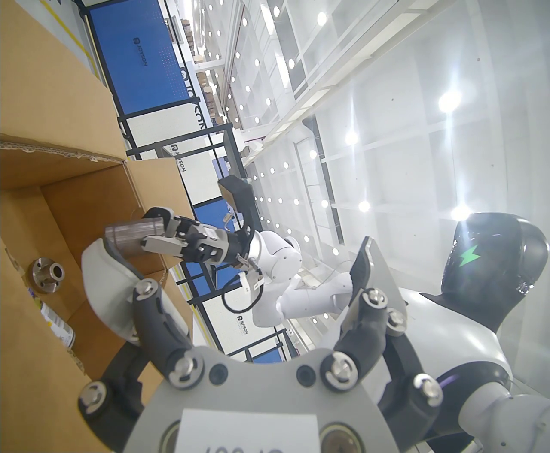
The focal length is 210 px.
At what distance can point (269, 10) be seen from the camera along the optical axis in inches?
187.78

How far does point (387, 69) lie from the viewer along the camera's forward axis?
380.6cm

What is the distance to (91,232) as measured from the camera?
376 millimetres

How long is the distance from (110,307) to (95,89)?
33.8cm

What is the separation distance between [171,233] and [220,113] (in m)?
8.706

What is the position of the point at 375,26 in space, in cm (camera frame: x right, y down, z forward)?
(197.1, -357.5, 330.1)

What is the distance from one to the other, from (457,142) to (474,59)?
121.2 cm

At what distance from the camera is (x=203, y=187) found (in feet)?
9.508

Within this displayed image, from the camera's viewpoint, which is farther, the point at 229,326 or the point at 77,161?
the point at 229,326

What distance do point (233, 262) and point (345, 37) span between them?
18.252 ft

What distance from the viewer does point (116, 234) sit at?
262 millimetres

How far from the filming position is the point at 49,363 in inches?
4.12

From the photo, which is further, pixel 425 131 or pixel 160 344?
pixel 425 131

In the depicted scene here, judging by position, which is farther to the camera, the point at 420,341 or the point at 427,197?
the point at 427,197

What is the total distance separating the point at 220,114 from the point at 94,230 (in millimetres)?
8629

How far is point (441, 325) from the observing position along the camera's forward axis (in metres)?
0.360

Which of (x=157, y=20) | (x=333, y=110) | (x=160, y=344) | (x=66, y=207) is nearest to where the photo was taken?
(x=160, y=344)

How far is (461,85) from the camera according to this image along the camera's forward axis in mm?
2889

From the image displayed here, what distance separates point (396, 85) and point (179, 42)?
3.870m

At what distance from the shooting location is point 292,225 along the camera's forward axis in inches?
307.35

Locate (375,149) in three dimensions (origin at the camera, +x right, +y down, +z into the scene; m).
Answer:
(2.497, -1.786, 4.474)

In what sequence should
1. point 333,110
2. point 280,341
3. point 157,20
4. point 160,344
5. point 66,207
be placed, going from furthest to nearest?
point 333,110
point 280,341
point 157,20
point 66,207
point 160,344

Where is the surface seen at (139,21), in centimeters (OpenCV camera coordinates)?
(-154.1, -262.0, 233.5)
